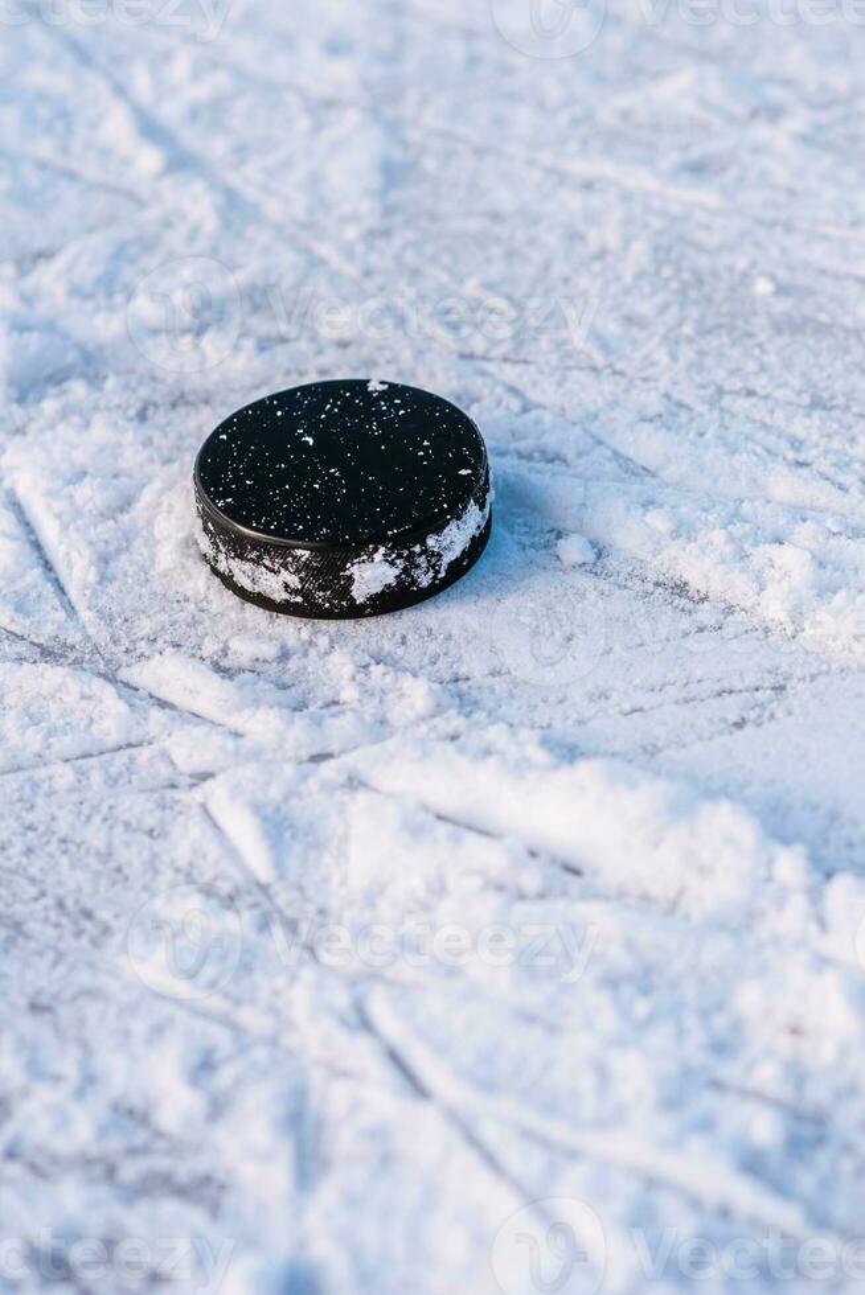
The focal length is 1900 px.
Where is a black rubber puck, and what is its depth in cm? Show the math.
Position in the image: (343, 498)
Endpoints: (200, 512), (488, 485)
Apparent size = sqrt((488 - 200)^2 + (512 - 485)^2) = 289 px
Physical size ≈ 7.5 cm
Distance from the camera = focal length * physical size / apparent size = 1900 * 7.5 / 289 = 49.3 cm
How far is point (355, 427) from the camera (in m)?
0.514
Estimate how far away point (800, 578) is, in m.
0.490
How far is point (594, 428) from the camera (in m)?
0.560
